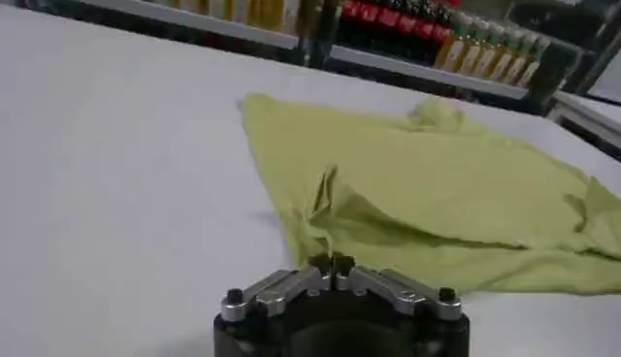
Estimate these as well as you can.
I need to know which is nearer the camera, the T-shirt at x=437, y=195 or the spot at x=299, y=27. Tell me briefly. The T-shirt at x=437, y=195.
How far is the spot at x=107, y=309 from me, looking through this camera? Tell me briefly. It's 16.6 cm away.
distance the spot at x=483, y=24 and the T-shirt at x=437, y=195
Tell me briefly. Somewhere around 109.7 cm.
Given the spot at x=119, y=20 and the spot at x=102, y=328, return the one closer to the camera. Tell me briefly. The spot at x=102, y=328.
Does the gap between the lens and the spot at x=487, y=69 exceed 200 cm? Reply YES or NO. NO
